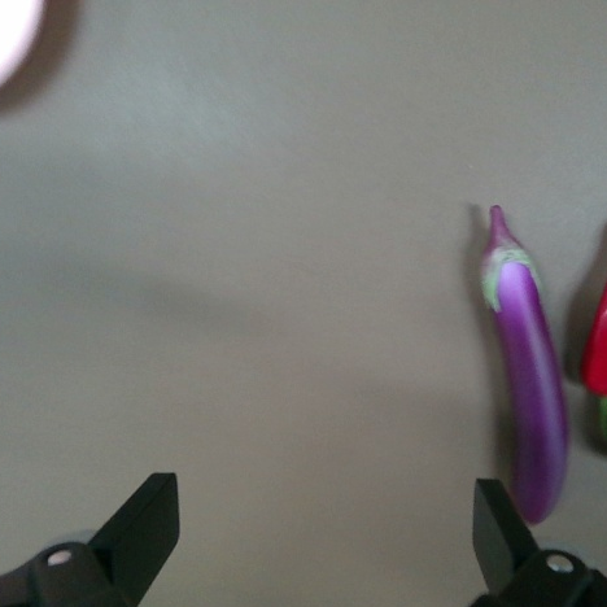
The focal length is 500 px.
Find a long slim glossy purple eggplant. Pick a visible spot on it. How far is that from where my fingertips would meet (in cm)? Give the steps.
Where the fingertips would meet: at (326, 507), depth ≈ 16.4 cm
Long slim glossy purple eggplant: at (507, 273), depth ≈ 34.8 cm
Ahead = object depth − fingertip depth = 34.8 − 16.4 = 18.4 cm
Right of the fingertips ≈ 11.4 cm
Down from the fingertips ≈ -9.3 cm
Total distance = √(ahead² + right² + down²) = √(18.4² + 11.4² + (-9.3)²) = 23.6 cm
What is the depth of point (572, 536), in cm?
42.4
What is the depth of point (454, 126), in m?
0.36
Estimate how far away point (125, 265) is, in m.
0.39
